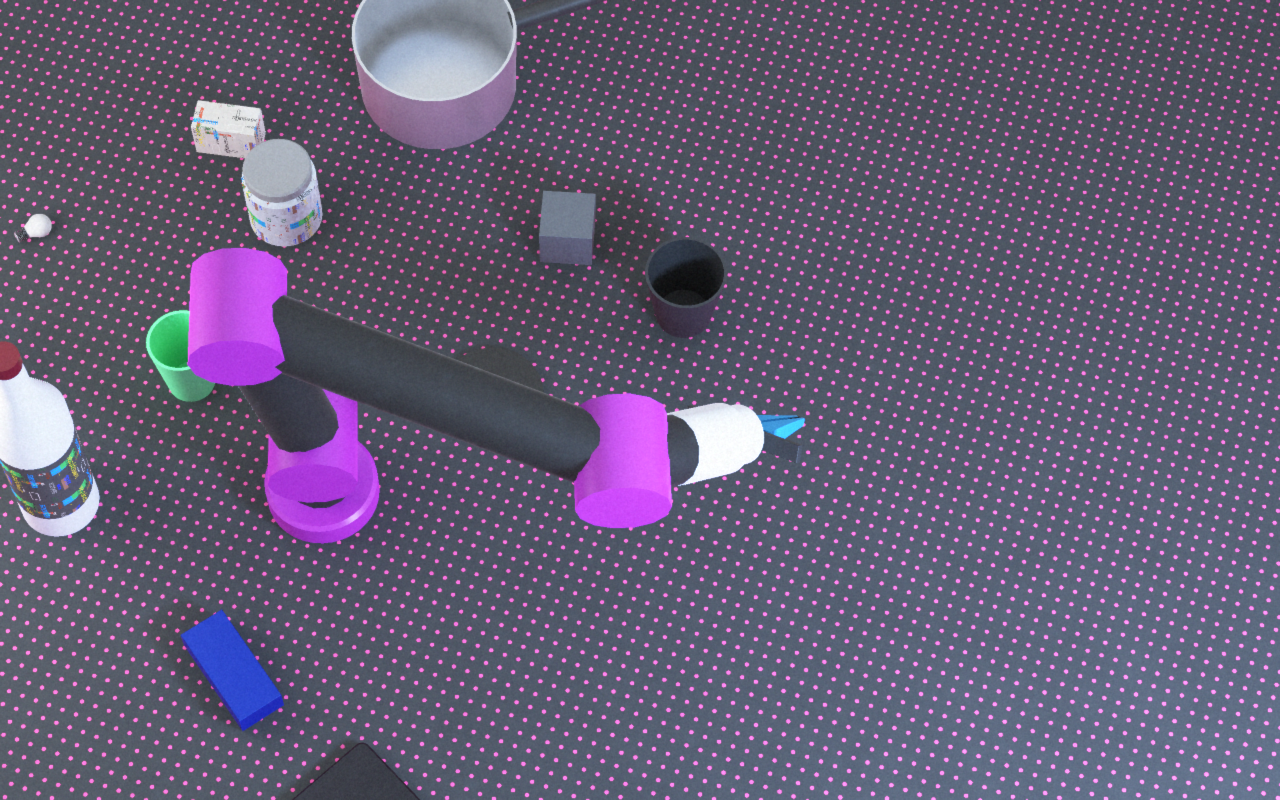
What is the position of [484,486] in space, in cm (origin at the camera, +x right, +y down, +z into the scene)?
(-15.3, 8.5, 271.2)

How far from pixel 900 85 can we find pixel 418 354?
2.587 ft

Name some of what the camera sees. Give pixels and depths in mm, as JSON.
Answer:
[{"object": "bulb", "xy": [34, 227], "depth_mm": 2813}, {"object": "block", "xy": [567, 227], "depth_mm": 2786}]

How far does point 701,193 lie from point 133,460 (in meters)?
0.65

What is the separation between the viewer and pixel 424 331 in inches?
109.82

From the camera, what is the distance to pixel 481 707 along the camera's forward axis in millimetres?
2606

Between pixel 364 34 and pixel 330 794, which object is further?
pixel 364 34

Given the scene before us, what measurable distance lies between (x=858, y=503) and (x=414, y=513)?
436mm

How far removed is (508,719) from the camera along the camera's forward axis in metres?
2.60

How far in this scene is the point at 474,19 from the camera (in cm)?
294.4

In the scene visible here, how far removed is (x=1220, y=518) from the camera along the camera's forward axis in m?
2.71

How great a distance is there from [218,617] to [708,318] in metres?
0.57

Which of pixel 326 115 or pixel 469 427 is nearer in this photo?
pixel 469 427

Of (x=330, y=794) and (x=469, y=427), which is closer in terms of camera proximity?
(x=469, y=427)

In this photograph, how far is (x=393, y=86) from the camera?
2.92m

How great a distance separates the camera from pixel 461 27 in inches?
116.32

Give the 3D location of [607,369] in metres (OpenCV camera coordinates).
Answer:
(-0.033, -0.031, 2.773)

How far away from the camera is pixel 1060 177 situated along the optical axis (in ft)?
9.47
